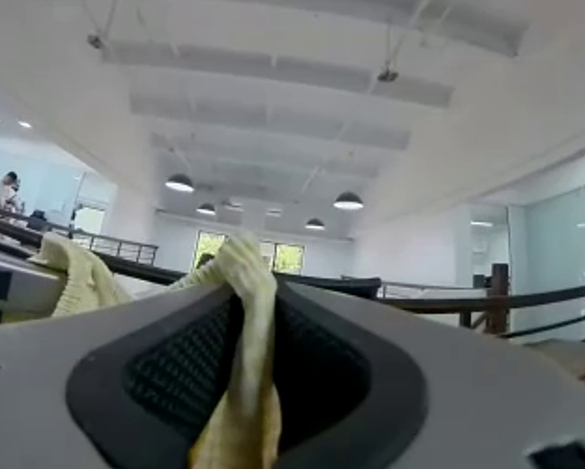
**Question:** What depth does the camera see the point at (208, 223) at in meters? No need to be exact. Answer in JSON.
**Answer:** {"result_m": 7.3}

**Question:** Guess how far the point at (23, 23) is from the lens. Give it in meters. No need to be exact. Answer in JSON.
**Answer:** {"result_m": 1.8}

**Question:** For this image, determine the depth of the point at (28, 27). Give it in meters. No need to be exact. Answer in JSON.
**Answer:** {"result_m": 1.9}

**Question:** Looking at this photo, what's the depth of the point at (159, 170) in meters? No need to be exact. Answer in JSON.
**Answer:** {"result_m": 6.7}

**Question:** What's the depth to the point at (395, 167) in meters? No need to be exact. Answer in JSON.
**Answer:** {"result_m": 5.9}

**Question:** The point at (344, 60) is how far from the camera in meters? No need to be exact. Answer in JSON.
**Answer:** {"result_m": 3.3}

